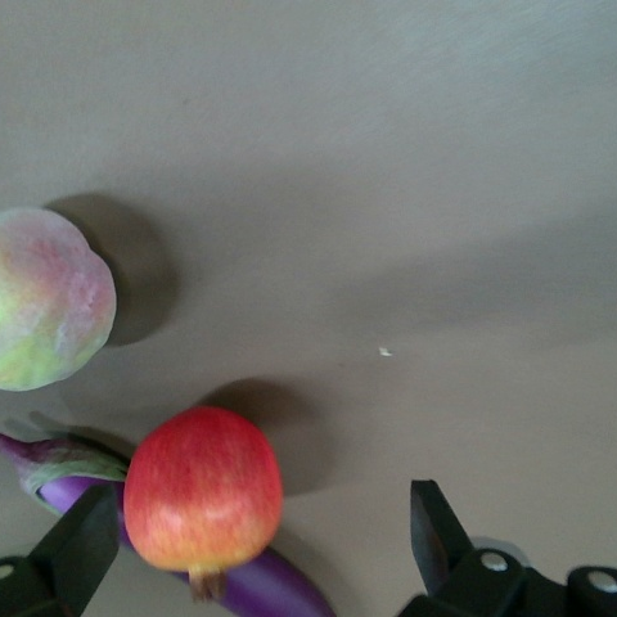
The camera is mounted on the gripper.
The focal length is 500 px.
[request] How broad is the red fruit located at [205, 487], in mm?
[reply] I'd estimate 76 mm.
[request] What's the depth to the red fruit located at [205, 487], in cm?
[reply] It's about 22.3 cm away.
